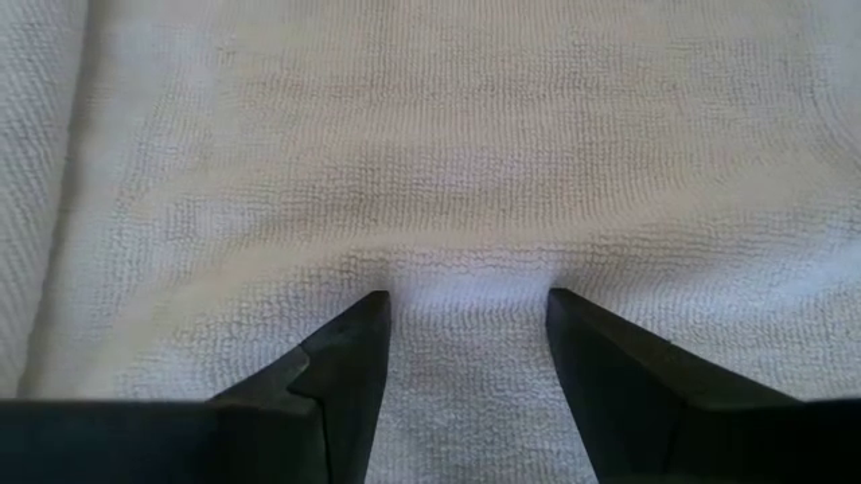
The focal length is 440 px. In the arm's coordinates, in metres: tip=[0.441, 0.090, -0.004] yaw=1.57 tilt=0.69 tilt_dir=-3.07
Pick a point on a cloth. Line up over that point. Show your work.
Cloth: pixel (459, 153)
Spot straight below the gripper: (469, 316)
Error right in the image ≈ -0.002 m
Error up in the image ≈ 0.041 m
Image right, in the arm's axes = (cos(yaw), sin(yaw)) = (cos(1.57), sin(1.57)) = (0.001, 1.000)
Image up, in the arm's axes = (-sin(yaw), cos(yaw)) = (-1.000, 0.001)
Move = error right * image right + error up * image up = -0.002 * (0.001, 1.000) + 0.041 * (-1.000, 0.001) = (-0.041, -0.002) m
Goal = tip + move = (0.441, 0.090) + (-0.041, -0.002) = (0.400, 0.088) m
Distance to move = sqrt((-0.041)^2 + (-0.002)^2) = 0.041 m
Lined up before the move (within 0.02 m)? 0.041 >= 0.02, so no
